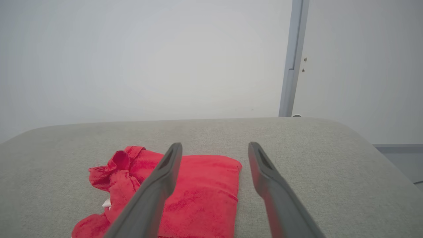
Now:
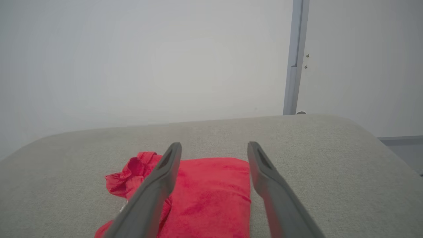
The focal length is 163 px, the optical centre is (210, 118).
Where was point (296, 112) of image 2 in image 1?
[292, 115]
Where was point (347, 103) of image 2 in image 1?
[342, 108]
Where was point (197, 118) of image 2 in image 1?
[192, 117]
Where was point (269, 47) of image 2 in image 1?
[267, 48]
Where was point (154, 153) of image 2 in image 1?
[143, 148]
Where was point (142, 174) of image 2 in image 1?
[129, 168]
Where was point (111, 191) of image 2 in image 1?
[93, 184]
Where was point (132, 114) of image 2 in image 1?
[126, 110]
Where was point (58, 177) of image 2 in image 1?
[44, 169]
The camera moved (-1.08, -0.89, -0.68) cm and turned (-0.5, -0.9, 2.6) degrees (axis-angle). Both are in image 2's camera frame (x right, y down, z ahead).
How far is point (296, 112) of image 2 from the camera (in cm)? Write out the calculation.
Match in image 1: (292, 115)
Lens distortion: small
Corrected for the turn = (292, 115) rotated by (0.5, 0.9, -2.6) degrees = (295, 110)
Disparity in y = 110 − 112 = -2 px, too small to triangulate
Depth ≈ 74.3 cm
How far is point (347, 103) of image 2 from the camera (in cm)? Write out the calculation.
Match in image 1: (342, 108)
Lens distortion: small
Corrected for the turn = (342, 108) rotated by (0.5, 0.9, -2.6) degrees = (346, 100)
Disparity in y = 100 − 103 = -3 px, too small to triangulate
Depth ≈ 71.2 cm
